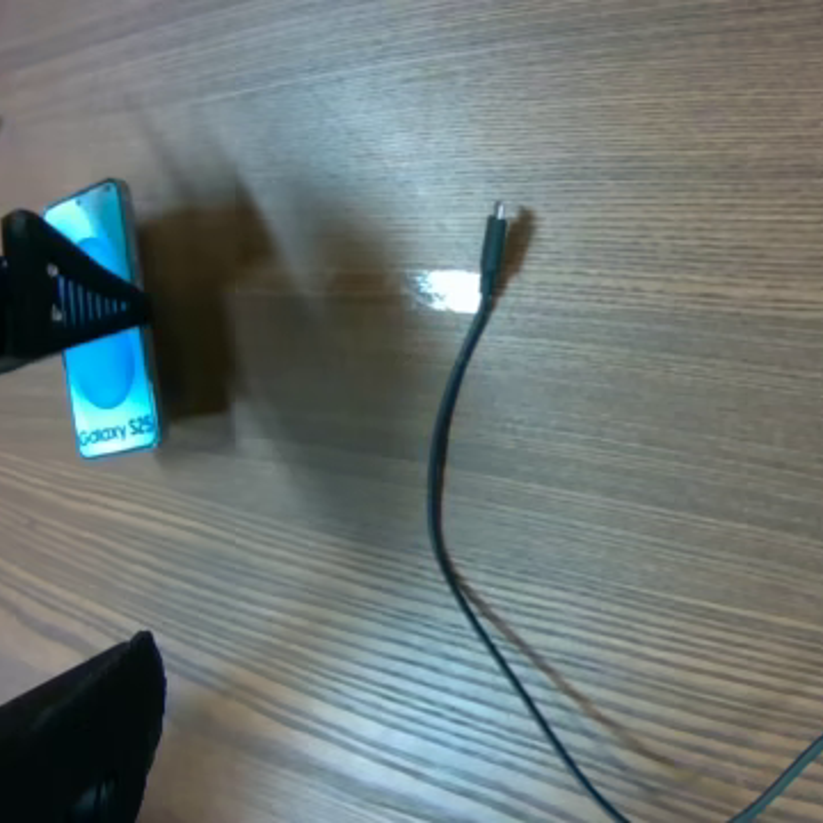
Relative to the end effector, the phone falls on the left.
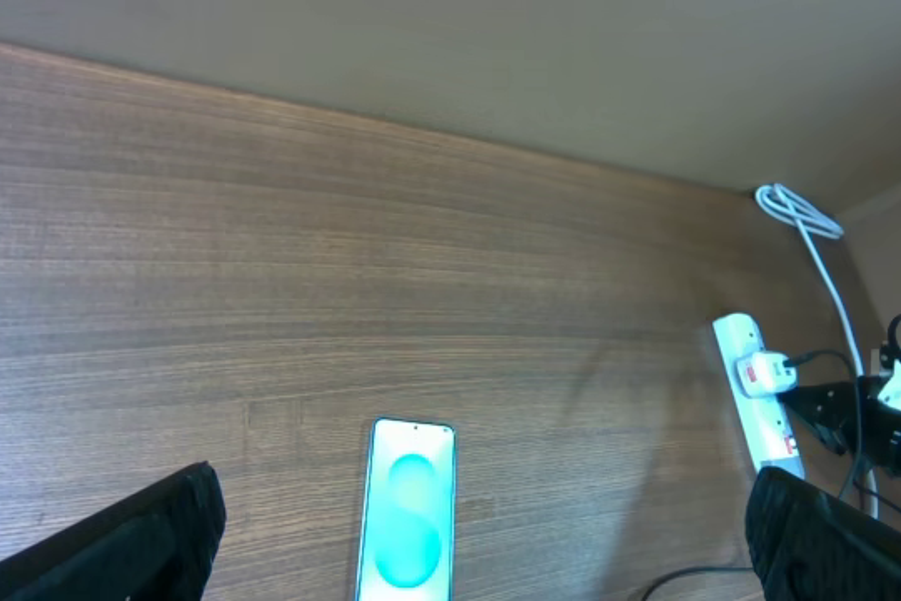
Relative to the end effector, the phone falls on the left.
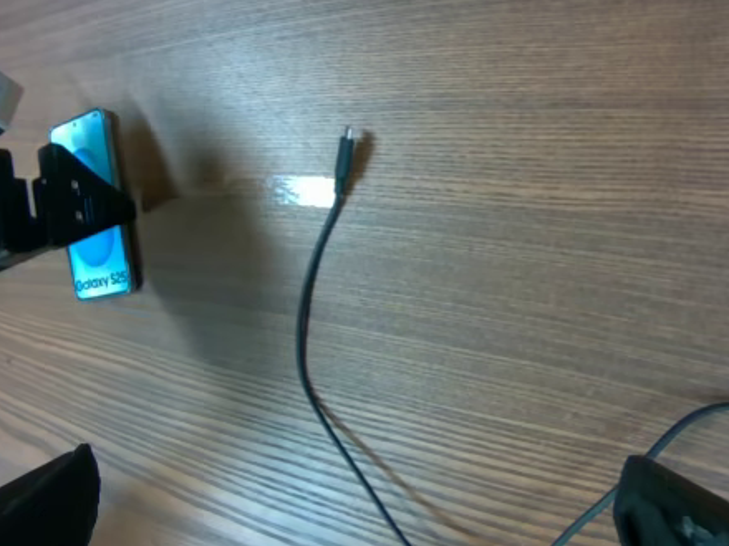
Relative to the end effector, the phone falls on the left.
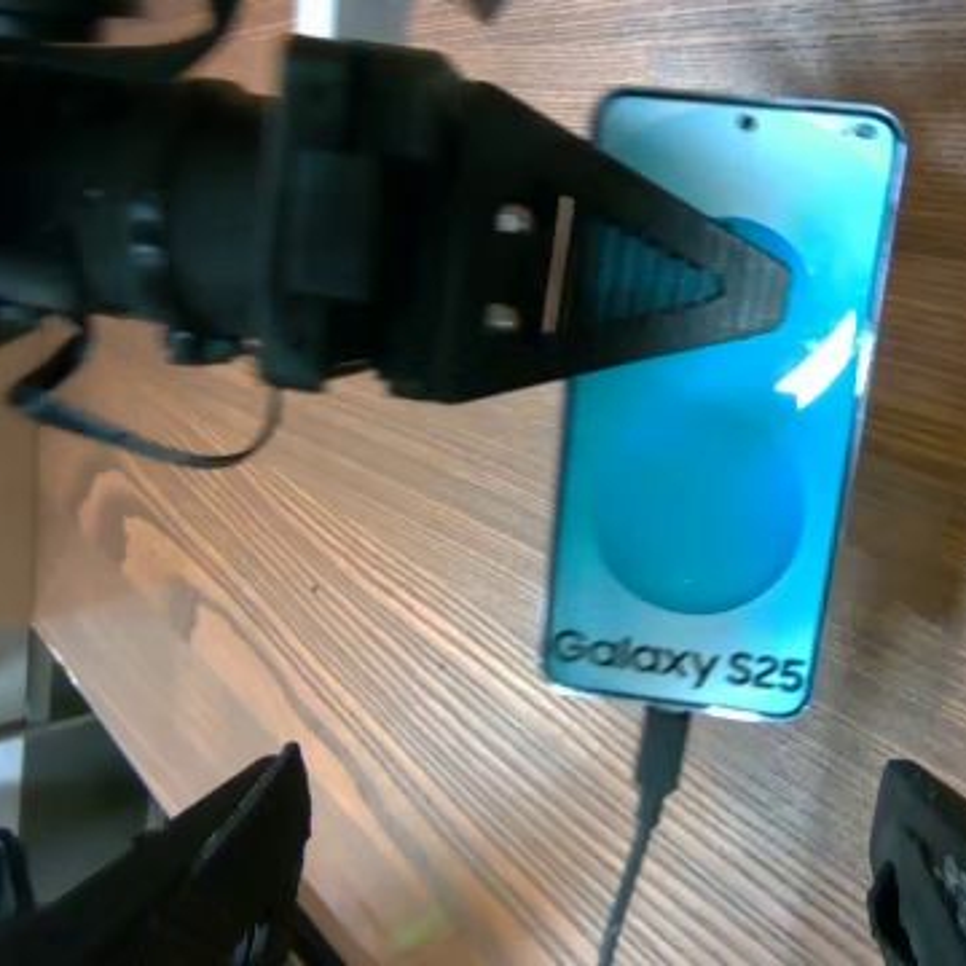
Relative to the end effector, the phone falls on the right.
